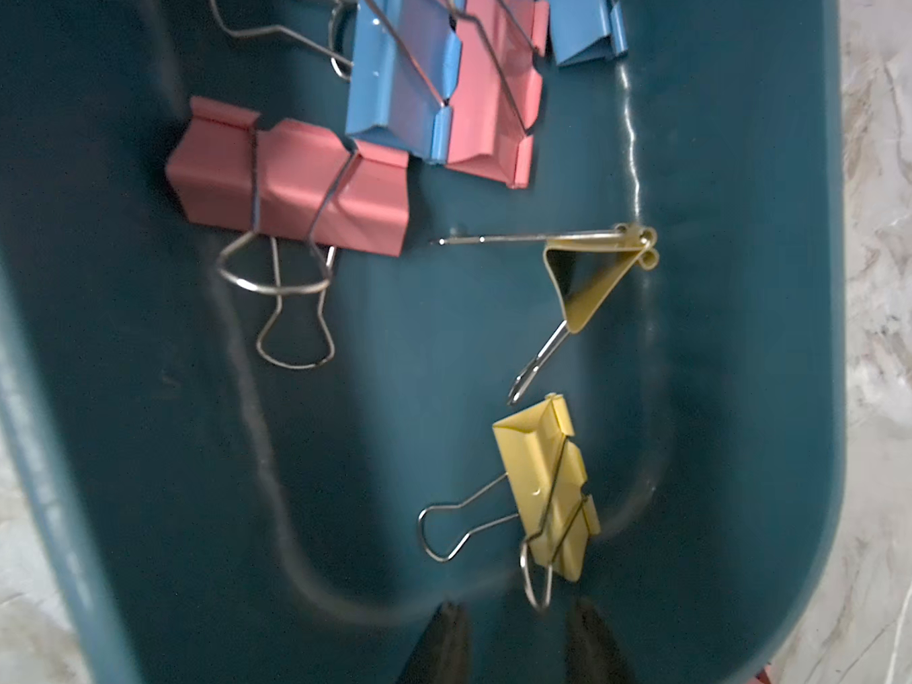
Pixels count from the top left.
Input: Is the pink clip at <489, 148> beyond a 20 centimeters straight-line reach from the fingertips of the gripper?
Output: no
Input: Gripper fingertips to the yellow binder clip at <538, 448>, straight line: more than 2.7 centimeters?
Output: yes
